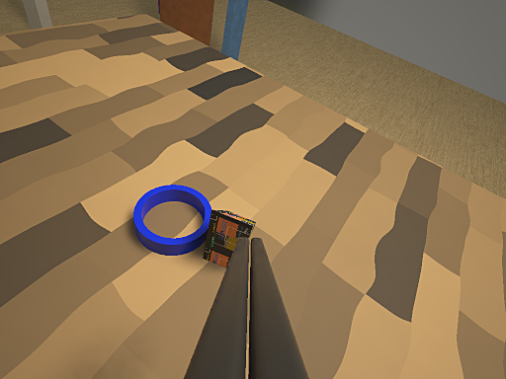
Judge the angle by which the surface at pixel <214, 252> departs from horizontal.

Approx. 90 degrees.

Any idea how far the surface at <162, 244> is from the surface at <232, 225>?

Approx. 9cm.

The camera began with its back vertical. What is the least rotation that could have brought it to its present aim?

Approx. 45 degrees.

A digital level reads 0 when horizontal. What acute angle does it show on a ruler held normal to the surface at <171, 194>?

Approx. 1 degree.

